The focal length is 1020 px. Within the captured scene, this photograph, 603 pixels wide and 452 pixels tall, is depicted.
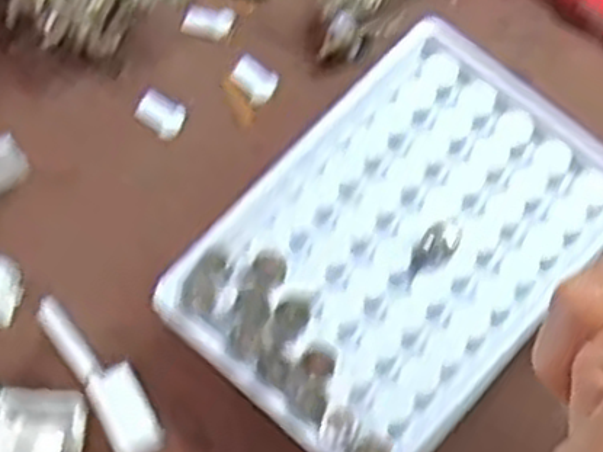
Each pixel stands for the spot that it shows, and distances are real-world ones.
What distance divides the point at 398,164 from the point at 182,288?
8.0 cm

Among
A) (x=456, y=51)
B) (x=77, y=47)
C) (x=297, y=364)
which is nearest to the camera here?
(x=297, y=364)

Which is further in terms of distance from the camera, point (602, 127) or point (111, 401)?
point (602, 127)

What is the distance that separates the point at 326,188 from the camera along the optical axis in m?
0.33

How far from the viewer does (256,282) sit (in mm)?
321

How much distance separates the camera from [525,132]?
33.1 cm

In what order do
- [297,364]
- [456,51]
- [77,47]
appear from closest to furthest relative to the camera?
[297,364], [456,51], [77,47]

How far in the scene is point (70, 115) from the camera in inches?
14.86

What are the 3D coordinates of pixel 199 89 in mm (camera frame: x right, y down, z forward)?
(-36, -49, 375)

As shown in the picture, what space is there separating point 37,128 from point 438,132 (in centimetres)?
14.4

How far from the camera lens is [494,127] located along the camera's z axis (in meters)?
0.33

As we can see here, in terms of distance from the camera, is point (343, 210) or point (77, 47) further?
point (77, 47)

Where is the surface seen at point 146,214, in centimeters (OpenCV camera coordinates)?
(-5.3, -0.4, 36.3)

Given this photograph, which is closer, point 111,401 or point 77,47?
point 111,401

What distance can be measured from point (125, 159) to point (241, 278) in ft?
0.24

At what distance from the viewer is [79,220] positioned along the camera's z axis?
0.36 m

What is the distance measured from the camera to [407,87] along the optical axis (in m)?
0.34

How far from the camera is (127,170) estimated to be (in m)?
0.37

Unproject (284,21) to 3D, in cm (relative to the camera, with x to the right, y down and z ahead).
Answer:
(-0.6, -7.5, 38.2)

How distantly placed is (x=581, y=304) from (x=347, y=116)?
0.14 metres

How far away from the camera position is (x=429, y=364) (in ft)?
1.01

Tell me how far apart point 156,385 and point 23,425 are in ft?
0.14

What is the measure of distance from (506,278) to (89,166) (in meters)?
0.15
